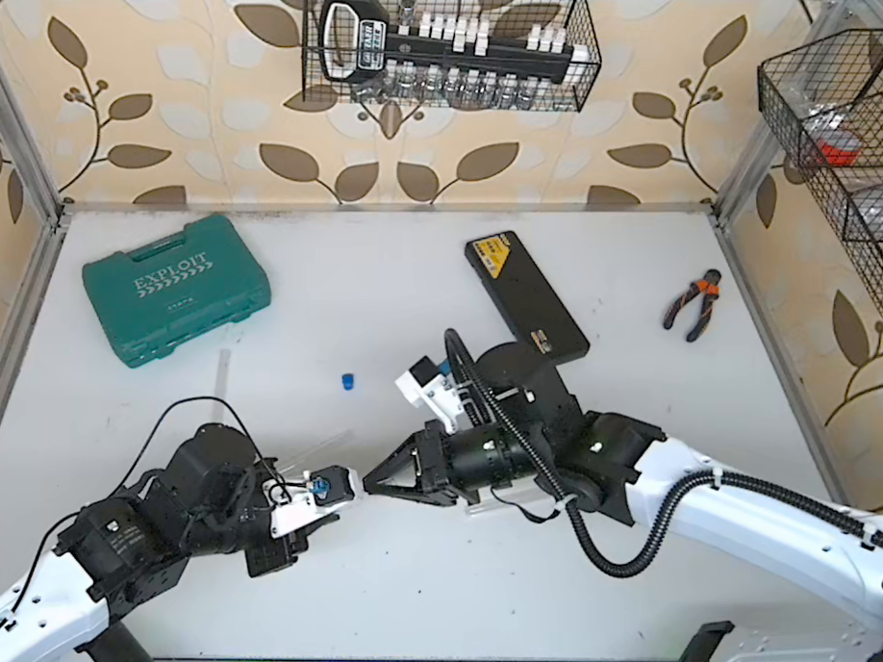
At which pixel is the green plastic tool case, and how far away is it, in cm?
(152, 297), 104.8 cm
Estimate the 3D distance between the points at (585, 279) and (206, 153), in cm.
64.8
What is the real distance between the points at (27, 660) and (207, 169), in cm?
84.4
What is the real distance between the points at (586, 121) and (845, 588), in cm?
81.4
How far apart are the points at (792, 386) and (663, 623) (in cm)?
45.7
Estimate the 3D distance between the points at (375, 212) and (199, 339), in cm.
39.5
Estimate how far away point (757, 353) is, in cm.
104.8
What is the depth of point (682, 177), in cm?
120.9
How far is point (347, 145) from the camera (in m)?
1.159
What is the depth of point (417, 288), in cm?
110.3
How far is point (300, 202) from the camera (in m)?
1.251
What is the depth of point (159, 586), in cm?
56.7
